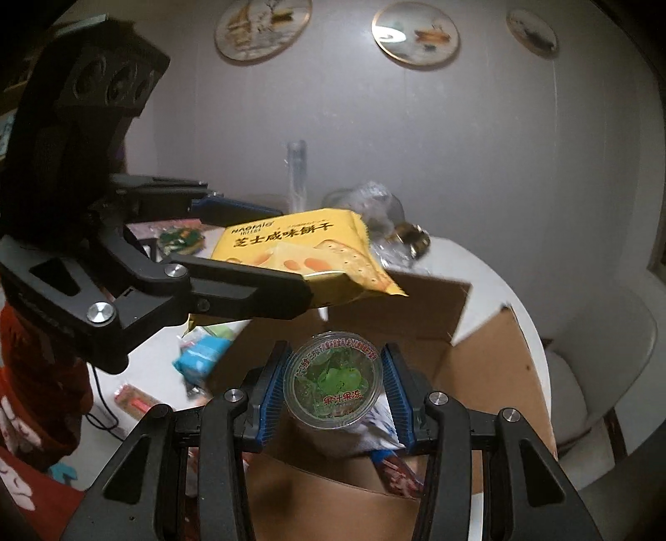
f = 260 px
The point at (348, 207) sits 23.8 inches from the camera.
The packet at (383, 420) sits 8.5 inches from the camera.
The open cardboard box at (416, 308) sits 8.7 inches from the camera.
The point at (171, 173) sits 54.8 inches from the camera.
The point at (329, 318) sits 10.2 inches from the camera.
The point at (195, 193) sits 5.1 inches from the camera.
